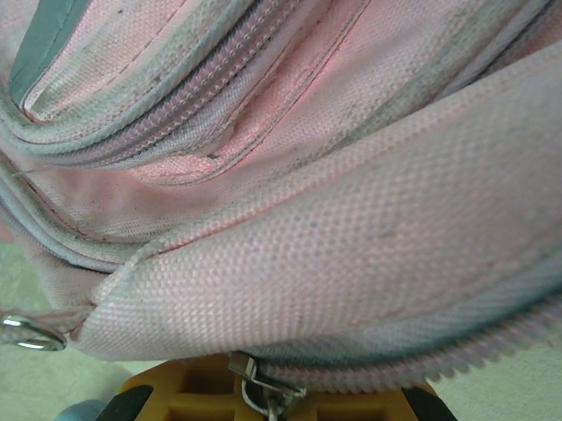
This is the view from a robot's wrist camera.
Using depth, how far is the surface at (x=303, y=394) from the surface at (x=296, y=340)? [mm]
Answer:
10 mm
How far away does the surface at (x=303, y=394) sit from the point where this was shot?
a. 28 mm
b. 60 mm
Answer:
b
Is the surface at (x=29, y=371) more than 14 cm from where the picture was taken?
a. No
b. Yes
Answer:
b
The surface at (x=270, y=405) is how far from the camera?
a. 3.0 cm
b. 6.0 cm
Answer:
b
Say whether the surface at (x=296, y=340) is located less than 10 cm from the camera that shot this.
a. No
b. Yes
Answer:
b
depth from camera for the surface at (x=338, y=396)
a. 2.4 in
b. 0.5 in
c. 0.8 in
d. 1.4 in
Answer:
a
